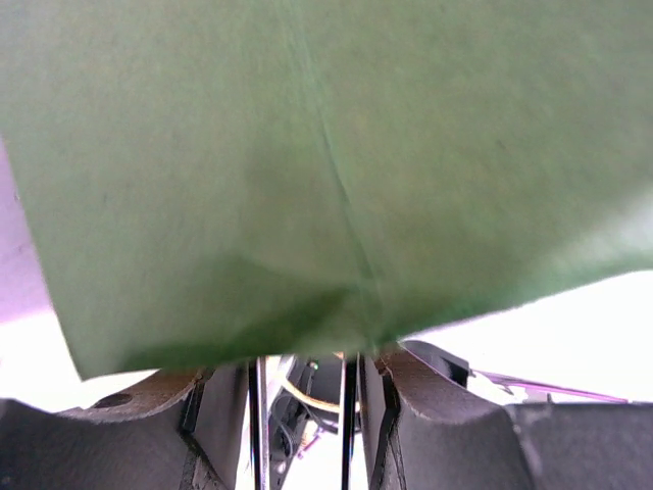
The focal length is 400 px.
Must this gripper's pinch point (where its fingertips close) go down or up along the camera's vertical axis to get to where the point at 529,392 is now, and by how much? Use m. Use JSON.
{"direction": "down", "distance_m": 0.191}

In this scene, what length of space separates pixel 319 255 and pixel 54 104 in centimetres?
5.7

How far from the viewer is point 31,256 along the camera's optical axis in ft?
0.43

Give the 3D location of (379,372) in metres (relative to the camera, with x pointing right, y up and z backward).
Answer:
(0.010, -0.027, -0.088)

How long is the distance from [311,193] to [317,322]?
2.0cm

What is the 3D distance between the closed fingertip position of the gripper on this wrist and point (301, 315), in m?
0.09

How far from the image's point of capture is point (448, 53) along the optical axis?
5.6 centimetres

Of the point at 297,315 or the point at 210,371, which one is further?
the point at 210,371

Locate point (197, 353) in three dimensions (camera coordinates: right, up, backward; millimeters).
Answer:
(-24, -18, -69)

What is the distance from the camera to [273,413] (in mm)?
334

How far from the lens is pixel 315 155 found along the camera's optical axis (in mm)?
61

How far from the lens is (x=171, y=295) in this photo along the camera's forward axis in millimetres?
68

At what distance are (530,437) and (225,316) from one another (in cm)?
4.8

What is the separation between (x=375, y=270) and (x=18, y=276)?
5.17 inches

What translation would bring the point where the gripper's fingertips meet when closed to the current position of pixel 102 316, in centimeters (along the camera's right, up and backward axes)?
(-3.4, 1.2, 7.7)

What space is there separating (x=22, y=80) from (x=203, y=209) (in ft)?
0.14

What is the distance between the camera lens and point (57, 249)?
73mm

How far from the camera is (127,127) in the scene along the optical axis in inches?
2.69

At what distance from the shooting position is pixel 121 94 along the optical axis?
0.07 m

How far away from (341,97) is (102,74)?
0.04m

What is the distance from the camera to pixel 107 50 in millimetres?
68

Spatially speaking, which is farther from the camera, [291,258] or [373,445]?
[373,445]

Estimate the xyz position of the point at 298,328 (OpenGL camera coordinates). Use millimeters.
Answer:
(-6, -13, -64)

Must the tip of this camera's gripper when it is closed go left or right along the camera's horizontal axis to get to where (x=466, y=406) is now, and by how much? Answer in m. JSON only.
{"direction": "right", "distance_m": 0.028}
